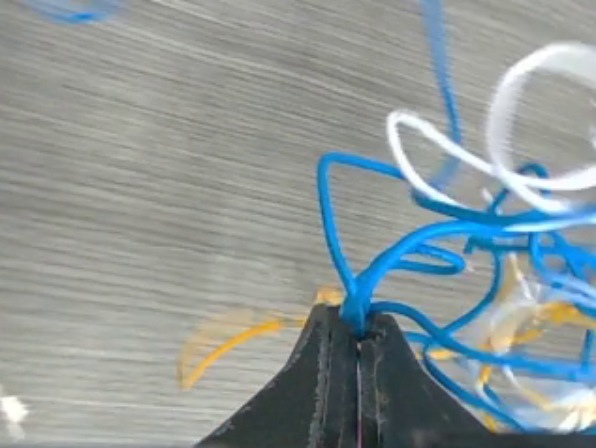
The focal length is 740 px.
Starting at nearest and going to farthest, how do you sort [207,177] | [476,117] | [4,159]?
1. [4,159]
2. [207,177]
3. [476,117]

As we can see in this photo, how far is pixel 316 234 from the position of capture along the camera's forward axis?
0.260 meters

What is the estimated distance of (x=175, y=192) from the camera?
9.53 inches

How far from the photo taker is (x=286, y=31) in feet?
0.811

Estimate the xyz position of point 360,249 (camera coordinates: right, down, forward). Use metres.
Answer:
(0.023, 0.009, 0.266)

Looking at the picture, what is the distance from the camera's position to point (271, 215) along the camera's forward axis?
0.254 metres

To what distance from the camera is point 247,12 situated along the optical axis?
0.242 m

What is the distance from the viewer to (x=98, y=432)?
9.60 inches

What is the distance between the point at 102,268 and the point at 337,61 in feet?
0.339

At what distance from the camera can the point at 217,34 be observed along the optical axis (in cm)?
24.0

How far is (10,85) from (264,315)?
107 millimetres

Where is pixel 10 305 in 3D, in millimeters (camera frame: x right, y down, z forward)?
(-86, 25, 230)

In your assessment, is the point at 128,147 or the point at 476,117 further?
the point at 476,117

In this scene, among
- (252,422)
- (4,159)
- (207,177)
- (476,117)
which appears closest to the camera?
(252,422)

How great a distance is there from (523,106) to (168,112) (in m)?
0.136

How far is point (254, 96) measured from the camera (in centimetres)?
24.7

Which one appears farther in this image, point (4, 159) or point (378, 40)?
point (378, 40)

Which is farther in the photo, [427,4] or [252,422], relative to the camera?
[427,4]

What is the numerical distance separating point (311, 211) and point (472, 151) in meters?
0.068

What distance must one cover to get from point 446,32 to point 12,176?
0.505ft

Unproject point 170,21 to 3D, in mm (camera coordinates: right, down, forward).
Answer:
(-39, -62, 235)

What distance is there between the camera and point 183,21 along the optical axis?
0.776ft

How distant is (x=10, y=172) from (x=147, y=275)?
0.051m
